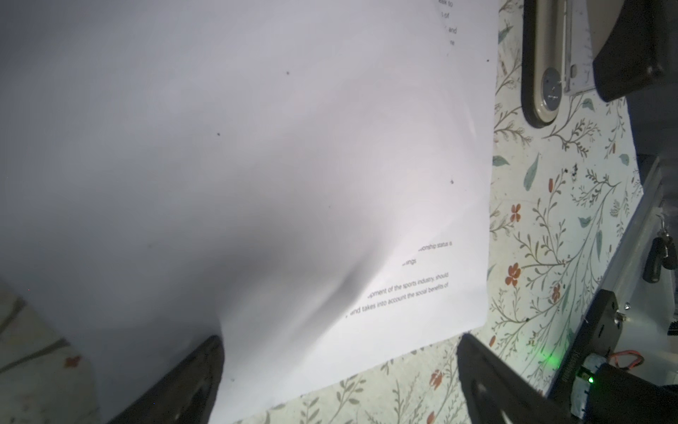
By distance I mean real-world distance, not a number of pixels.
Distance, pixel 60,156 to pixel 428,332?
Answer:
18.5 centimeters
Estimate the distance between the camera and pixel 350,18.
Answer:
11.1 centimeters
need distance pixel 230,343 to pixel 260,172
Answer:
6.8 centimeters
How far from the camera would you say pixel 493,265 is?
Answer:
17.7 centimeters
Based on this photo, what's the distance between pixel 350,18 and pixel 493,265?
Answer:
17.7 centimeters
Given pixel 60,156 and pixel 428,332, return the one farther from the camera.
Answer:
pixel 428,332
For this image, determine the depth of pixel 230,343.
Answer:
9.9 centimeters
How far does the camera sit from pixel 260,172?
Answer:
9.9 centimeters
